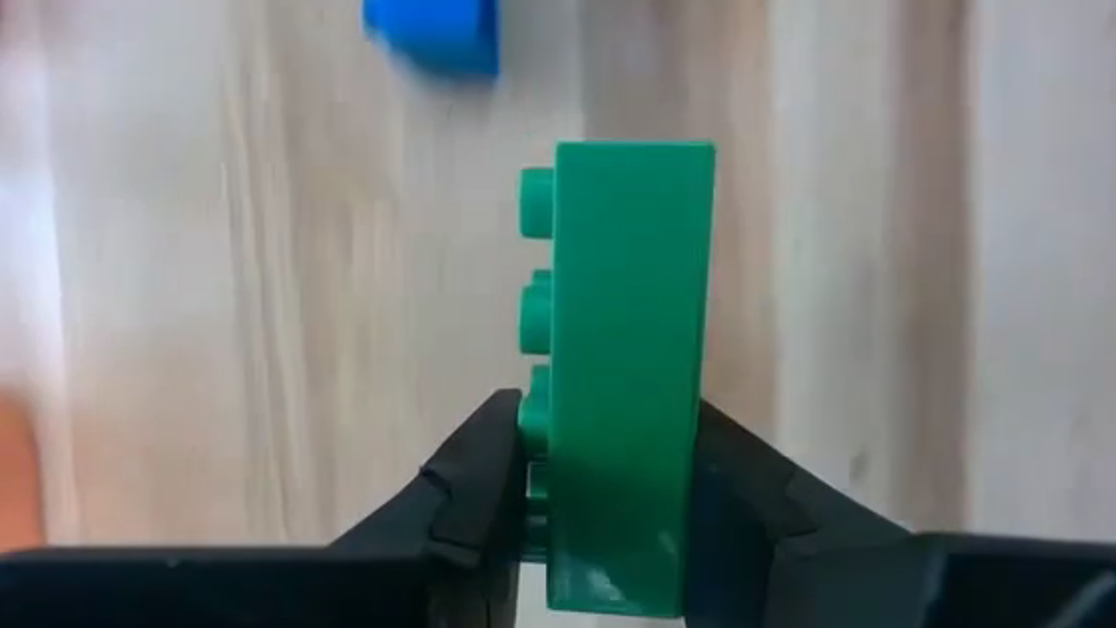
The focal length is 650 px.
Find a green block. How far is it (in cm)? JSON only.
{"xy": [620, 206], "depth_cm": 7.6}
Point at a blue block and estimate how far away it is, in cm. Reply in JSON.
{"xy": [431, 2], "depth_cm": 12.4}
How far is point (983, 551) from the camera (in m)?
0.040
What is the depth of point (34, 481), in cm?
16.9
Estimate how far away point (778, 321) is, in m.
0.156
